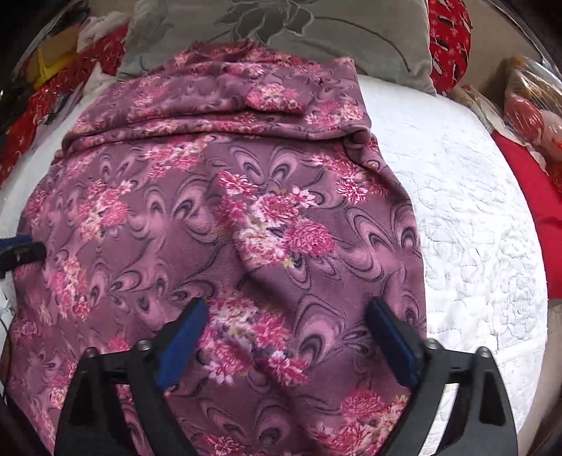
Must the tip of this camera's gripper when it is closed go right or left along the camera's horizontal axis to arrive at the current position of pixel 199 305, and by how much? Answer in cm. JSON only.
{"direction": "left", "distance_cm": 4.1}

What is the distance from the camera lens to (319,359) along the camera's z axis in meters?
0.091

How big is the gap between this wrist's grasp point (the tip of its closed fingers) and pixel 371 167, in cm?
10.5

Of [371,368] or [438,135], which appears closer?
[371,368]

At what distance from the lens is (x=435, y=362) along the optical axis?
53mm

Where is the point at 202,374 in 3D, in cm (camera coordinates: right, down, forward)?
(-4.2, 6.9, 8.8)

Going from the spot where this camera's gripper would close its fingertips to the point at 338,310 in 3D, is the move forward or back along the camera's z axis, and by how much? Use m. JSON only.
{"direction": "back", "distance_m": 0.029}

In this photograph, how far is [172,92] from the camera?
0.172m

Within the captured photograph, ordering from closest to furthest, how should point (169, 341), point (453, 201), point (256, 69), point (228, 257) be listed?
point (169, 341) → point (228, 257) → point (453, 201) → point (256, 69)

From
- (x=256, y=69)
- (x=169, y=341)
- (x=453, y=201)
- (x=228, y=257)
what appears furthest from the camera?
(x=256, y=69)

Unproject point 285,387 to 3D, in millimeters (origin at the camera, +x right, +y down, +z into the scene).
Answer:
(0, 70, 84)

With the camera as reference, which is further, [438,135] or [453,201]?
[438,135]

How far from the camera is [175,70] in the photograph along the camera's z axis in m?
0.209

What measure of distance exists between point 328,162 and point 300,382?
5.33 inches

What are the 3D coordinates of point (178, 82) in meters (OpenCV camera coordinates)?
(-0.127, -0.188, 0.184)

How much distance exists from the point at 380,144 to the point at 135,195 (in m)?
0.204

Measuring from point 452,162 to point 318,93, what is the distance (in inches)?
6.15

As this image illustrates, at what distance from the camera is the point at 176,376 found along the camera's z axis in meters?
0.066

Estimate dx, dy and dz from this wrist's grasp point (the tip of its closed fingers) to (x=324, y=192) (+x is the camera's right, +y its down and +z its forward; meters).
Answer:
(0.024, -0.066, 0.002)

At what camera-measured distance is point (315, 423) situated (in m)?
0.075

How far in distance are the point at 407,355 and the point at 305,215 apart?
90mm

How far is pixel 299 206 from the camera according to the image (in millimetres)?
126

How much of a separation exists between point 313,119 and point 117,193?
171 millimetres

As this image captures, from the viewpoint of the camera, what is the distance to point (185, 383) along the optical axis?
0.085 meters

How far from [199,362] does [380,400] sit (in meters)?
0.095

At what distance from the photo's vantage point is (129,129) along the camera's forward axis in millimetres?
150

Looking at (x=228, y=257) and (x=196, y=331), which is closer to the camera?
(x=196, y=331)
